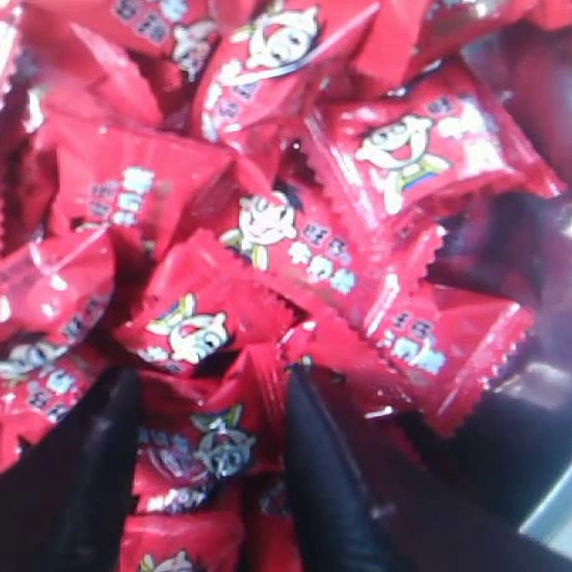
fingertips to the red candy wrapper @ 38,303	0.041 metres
